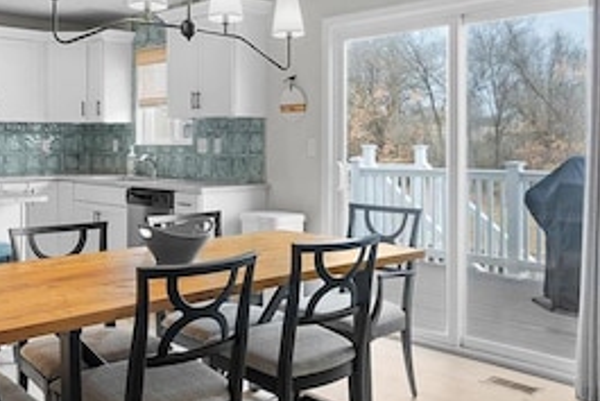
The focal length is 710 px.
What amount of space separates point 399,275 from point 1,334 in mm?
2058

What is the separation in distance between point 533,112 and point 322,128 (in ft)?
4.74

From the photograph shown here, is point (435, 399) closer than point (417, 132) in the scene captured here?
Yes

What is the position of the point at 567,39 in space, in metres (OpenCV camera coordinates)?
(1.40, -0.85, 3.68)

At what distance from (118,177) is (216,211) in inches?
70.8

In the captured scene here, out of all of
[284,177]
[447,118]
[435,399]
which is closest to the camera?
[435,399]

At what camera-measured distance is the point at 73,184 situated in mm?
6374

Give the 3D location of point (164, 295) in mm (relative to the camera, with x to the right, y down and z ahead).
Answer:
(-413, 281, 2156)

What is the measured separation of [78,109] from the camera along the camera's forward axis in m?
6.48

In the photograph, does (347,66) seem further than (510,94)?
Yes

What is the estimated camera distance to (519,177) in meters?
3.93

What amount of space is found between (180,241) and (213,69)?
2882 millimetres

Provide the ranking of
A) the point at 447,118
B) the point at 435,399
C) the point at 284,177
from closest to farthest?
the point at 435,399
the point at 447,118
the point at 284,177

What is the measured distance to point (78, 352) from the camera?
2.04 m

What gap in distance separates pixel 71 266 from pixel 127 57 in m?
4.21

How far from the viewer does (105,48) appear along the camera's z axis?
630 centimetres

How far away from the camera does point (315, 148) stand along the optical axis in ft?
15.8

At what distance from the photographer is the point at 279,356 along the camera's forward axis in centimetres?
255

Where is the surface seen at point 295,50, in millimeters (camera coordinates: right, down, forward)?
(-35, -1069, 4926)

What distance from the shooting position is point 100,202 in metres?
5.99

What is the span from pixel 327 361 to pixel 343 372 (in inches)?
3.8

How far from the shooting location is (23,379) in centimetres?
289
